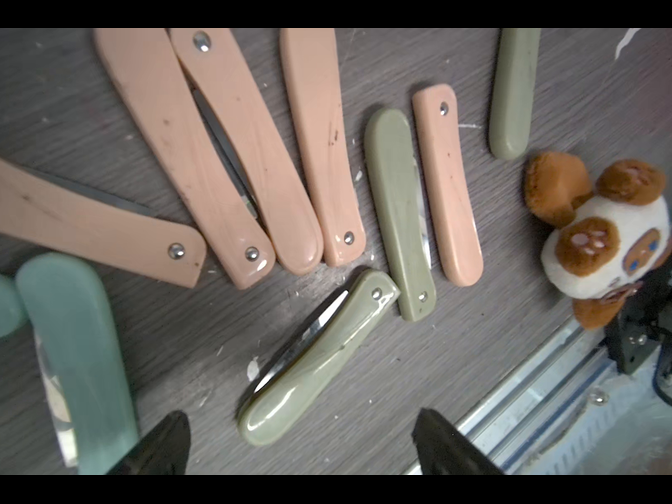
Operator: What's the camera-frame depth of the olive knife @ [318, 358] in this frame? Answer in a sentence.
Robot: The range from the camera to the olive knife @ [318, 358] is 13.4 centimetres.
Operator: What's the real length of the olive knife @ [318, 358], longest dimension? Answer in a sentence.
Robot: In real life, the olive knife @ [318, 358] is about 9.7 centimetres long.
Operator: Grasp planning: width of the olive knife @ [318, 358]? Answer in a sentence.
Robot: Width-wise, the olive knife @ [318, 358] comes in at 2.8 centimetres.
